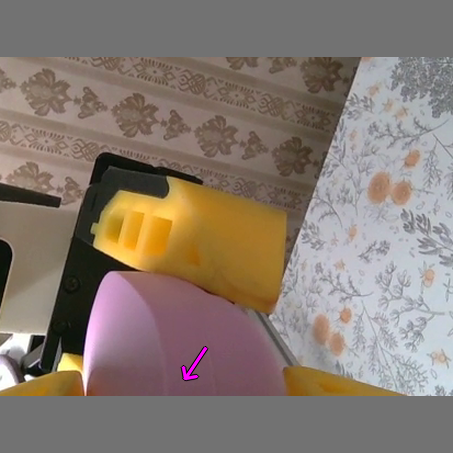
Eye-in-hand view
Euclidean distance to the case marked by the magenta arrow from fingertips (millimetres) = 25
